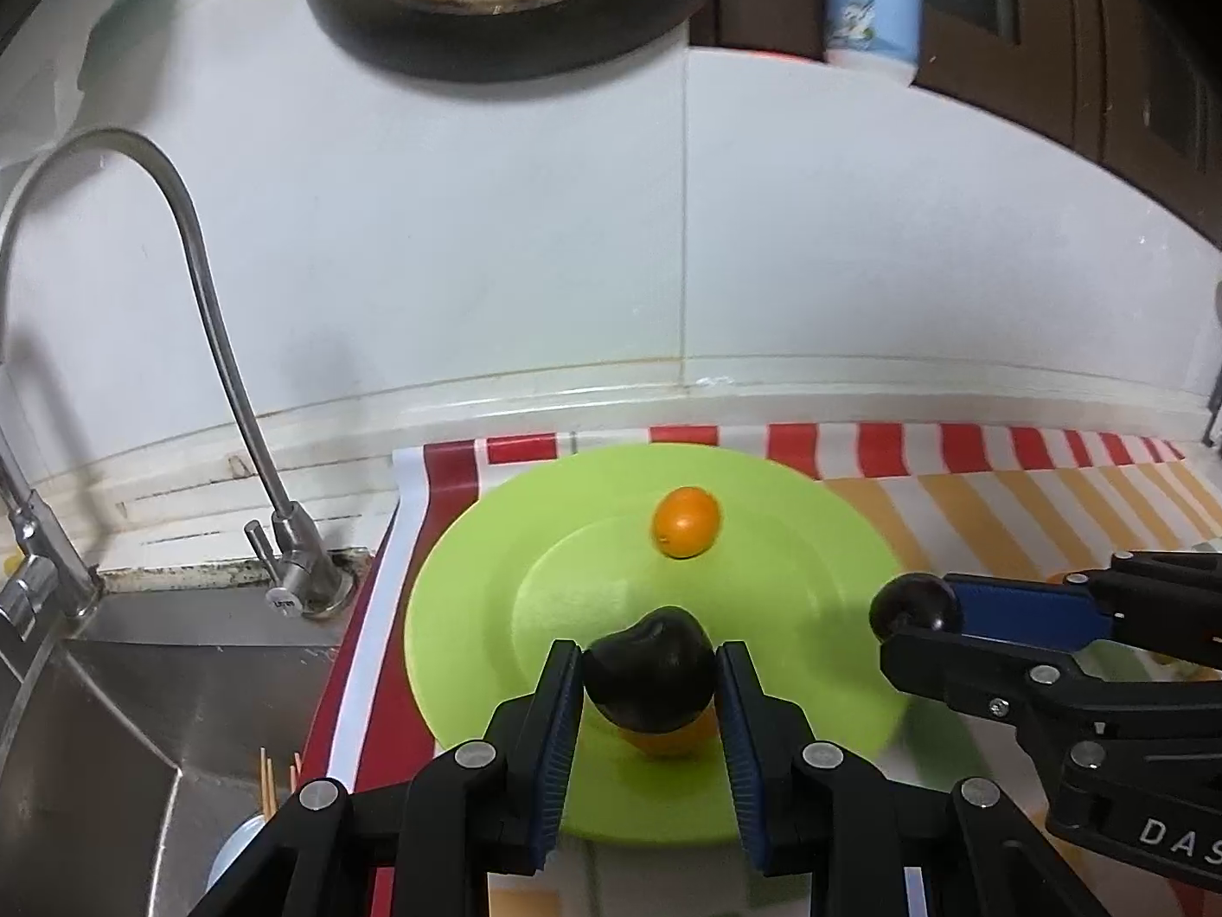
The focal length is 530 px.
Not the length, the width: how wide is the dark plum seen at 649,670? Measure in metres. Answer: 0.029 metres
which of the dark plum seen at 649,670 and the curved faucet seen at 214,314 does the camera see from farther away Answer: the curved faucet
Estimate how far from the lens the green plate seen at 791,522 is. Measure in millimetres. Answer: 263 millimetres
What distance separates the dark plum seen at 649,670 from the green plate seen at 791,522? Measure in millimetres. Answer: 170 millimetres
